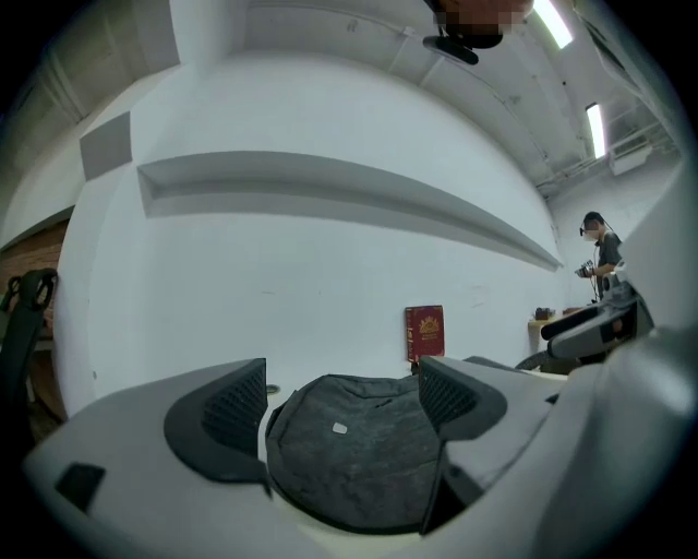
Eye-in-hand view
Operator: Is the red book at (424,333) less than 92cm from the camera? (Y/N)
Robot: Y
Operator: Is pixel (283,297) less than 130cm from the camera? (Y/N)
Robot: Y
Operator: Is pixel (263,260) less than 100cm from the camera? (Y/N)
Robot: Y
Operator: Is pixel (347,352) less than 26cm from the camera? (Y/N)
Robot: N
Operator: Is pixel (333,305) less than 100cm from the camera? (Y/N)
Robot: Y
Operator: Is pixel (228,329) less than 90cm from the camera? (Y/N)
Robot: Y
